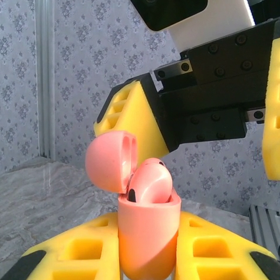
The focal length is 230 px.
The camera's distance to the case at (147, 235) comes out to 2.6 in.
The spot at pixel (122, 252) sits 2.7 in from the camera.
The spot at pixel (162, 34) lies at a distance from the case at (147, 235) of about 26.7 in.
